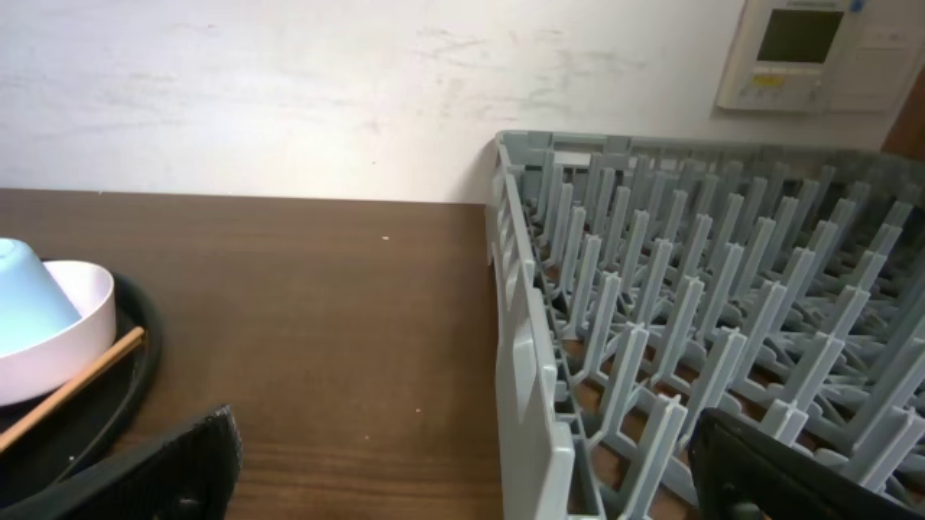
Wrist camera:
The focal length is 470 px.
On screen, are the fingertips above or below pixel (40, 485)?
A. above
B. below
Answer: A.
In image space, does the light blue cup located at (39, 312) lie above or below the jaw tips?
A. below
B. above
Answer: B.
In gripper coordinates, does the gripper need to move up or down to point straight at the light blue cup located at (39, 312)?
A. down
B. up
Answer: A.
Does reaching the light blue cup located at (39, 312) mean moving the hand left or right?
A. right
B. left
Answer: B.
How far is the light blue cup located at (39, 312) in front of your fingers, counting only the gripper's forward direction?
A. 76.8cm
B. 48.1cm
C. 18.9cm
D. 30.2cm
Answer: C.
